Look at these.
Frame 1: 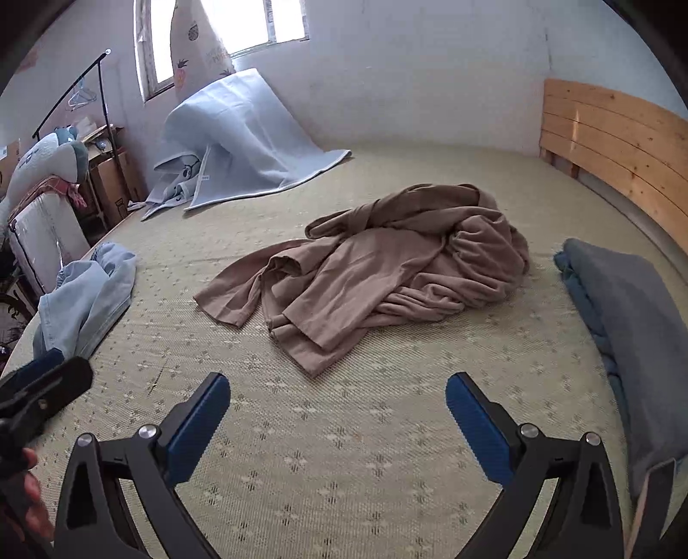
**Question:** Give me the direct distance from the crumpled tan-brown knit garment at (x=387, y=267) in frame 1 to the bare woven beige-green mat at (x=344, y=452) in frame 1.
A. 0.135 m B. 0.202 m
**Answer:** B. 0.202 m

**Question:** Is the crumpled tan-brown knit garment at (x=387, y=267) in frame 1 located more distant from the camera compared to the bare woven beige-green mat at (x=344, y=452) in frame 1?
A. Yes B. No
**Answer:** A. Yes

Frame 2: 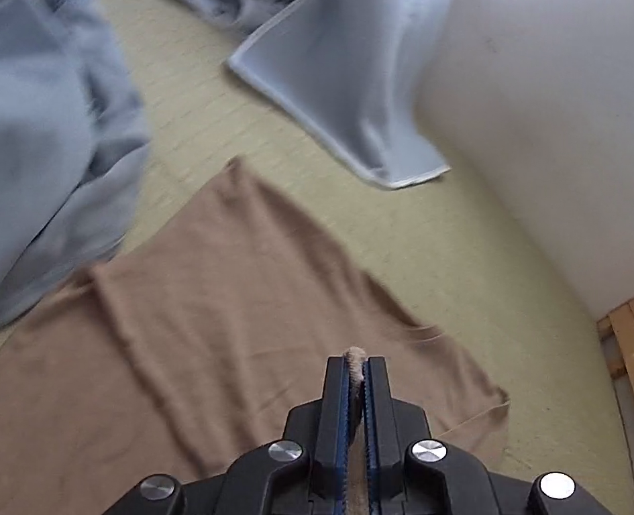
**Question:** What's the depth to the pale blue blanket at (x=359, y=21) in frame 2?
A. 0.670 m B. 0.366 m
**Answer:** A. 0.670 m

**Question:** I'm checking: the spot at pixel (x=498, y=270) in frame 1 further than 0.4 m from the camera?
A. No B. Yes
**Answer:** A. No

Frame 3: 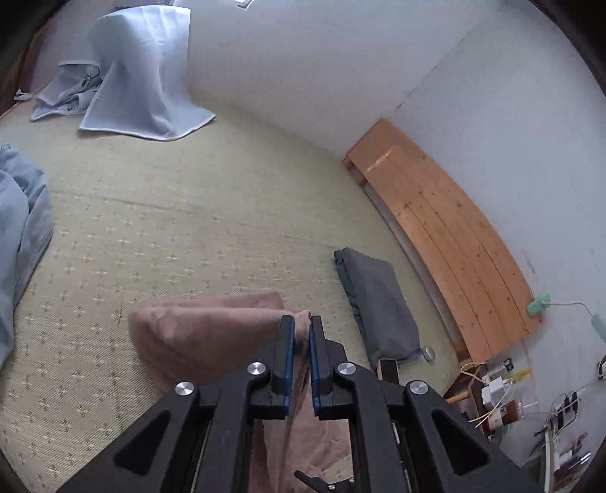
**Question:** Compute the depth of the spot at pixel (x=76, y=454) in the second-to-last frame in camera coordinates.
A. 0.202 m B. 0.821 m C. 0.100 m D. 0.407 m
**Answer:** A. 0.202 m

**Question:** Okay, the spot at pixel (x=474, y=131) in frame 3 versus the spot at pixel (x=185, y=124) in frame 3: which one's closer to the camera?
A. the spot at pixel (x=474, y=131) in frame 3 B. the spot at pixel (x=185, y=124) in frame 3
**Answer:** B. the spot at pixel (x=185, y=124) in frame 3

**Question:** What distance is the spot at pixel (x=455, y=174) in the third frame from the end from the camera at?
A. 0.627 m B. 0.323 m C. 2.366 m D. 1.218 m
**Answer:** A. 0.627 m

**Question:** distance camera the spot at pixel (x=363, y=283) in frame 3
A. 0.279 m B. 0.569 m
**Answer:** B. 0.569 m

